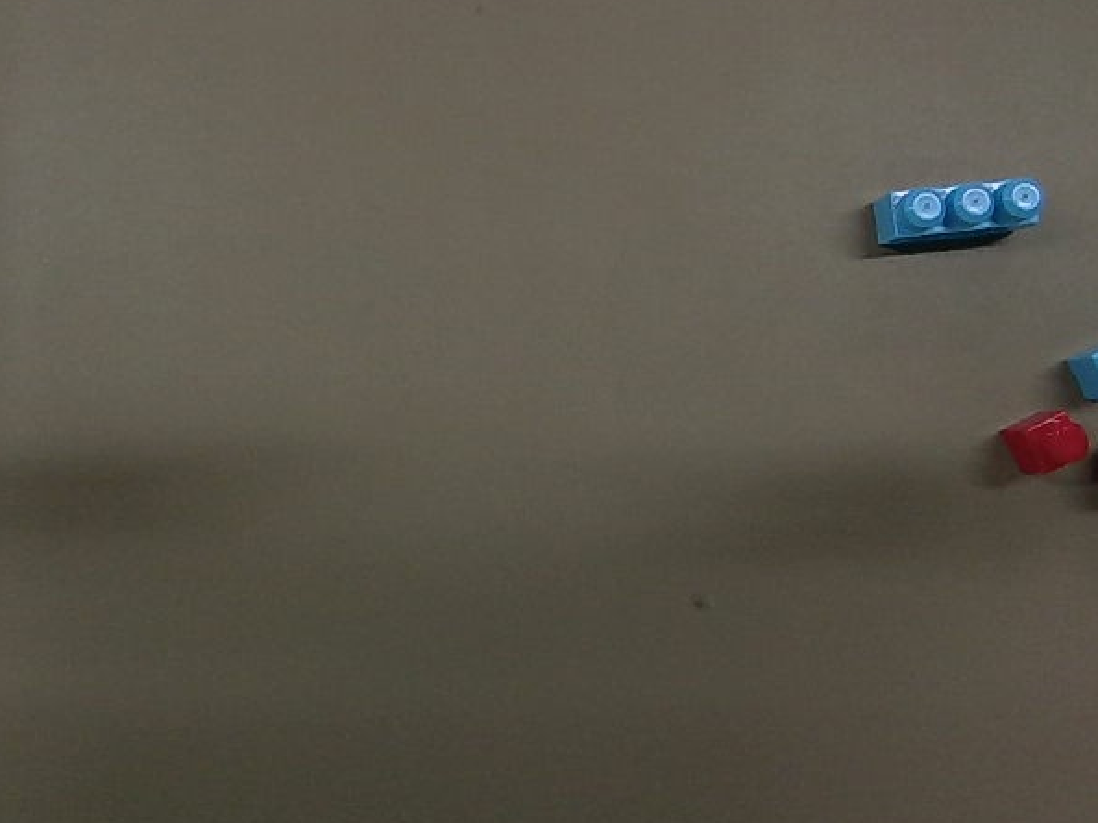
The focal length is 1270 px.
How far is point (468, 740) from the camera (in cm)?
82.4
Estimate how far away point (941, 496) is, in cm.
84.4
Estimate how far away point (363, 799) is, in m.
0.82
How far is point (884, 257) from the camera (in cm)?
85.7
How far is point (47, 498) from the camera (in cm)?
84.6
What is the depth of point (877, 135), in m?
0.87
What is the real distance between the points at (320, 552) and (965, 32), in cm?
56.8
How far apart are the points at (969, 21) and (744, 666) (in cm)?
46.7
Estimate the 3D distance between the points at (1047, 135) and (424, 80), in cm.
43.1
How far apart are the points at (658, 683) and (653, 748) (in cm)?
4.1
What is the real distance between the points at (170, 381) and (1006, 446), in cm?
55.9
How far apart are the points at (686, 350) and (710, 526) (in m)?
0.12
